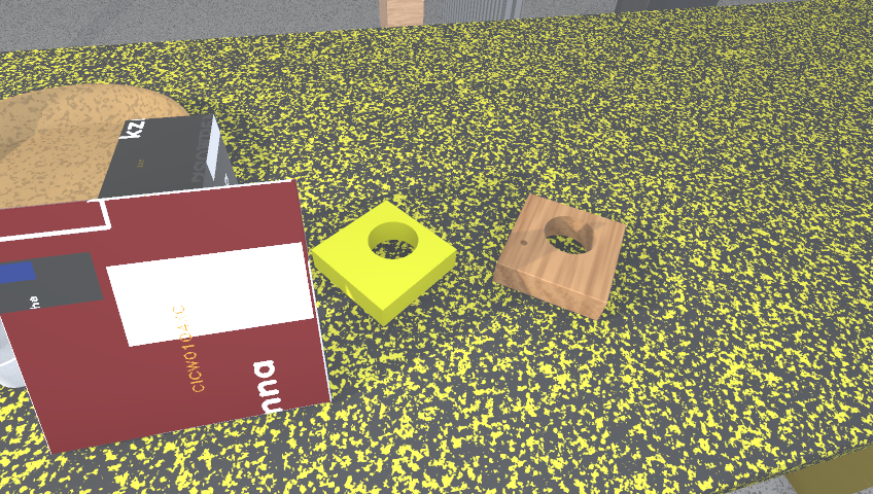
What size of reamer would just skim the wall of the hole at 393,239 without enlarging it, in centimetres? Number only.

3.1

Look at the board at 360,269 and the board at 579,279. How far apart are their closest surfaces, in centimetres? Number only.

2.6

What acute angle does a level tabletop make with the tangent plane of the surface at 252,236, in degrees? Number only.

57

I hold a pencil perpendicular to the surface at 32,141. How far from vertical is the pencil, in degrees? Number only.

1

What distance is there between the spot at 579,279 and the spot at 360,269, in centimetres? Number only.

12.8

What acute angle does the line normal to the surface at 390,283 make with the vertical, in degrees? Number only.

0

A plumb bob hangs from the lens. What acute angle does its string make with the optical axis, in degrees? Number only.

41

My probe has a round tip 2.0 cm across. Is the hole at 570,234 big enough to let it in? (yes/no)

yes

